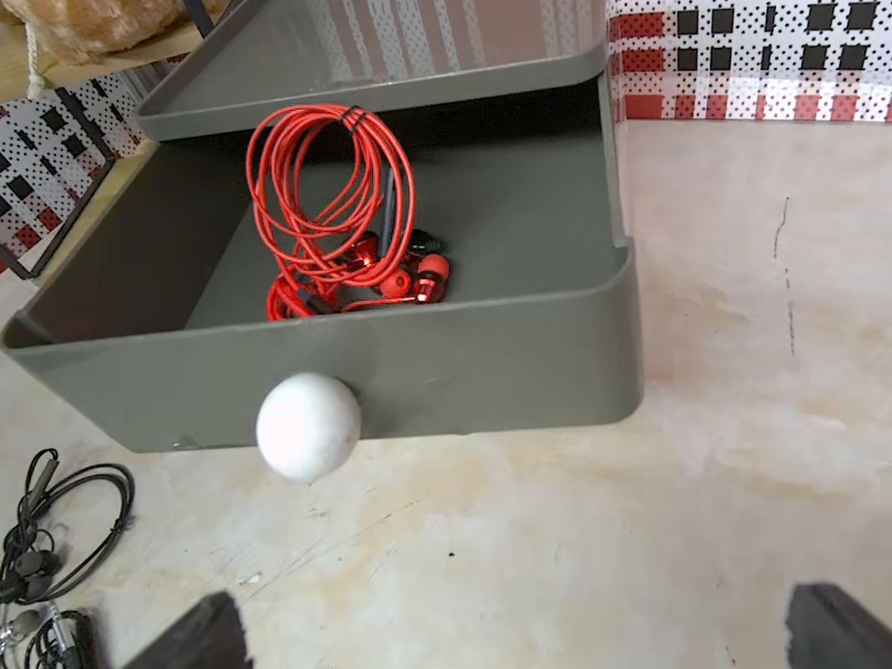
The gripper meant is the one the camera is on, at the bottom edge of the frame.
> What's the approach distance from the fingertips to the white knob located at column 309, row 429?
2.6 inches
> The white knob located at column 309, row 429 sideways from the fingers: how far?
2.3 inches left
